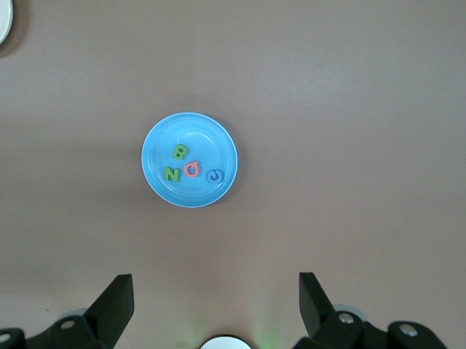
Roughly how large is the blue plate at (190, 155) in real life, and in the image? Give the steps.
Actual span ≈ 19.7 cm
Opposite edges: (155, 125), (223, 193)
Span in pixels = sqrt((223 - 155)^2 + (193 - 125)^2) = 96 px
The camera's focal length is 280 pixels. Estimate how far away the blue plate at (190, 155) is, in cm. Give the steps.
Depth = focal length * actual span / span in pixels = 280 * 19.7 / 96 = 57.5 cm
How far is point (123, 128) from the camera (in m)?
0.594
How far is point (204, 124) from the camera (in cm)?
57.4
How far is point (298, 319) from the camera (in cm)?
67.4
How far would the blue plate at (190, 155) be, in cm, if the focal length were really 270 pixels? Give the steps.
Depth = focal length * actual span / span in pixels = 270 * 19.7 / 96 = 55.4 cm
